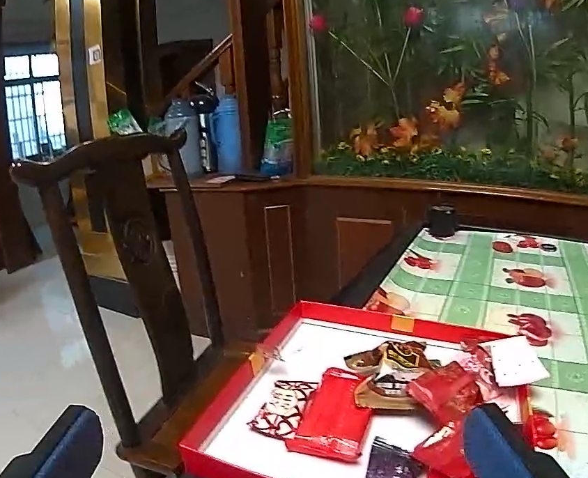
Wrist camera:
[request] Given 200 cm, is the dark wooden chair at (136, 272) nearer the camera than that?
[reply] Yes.
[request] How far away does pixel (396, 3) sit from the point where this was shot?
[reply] Roughly 142 cm.
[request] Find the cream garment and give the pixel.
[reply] I can't see the cream garment here.
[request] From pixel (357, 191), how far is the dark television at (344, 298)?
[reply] I don't see any dark television in this image.
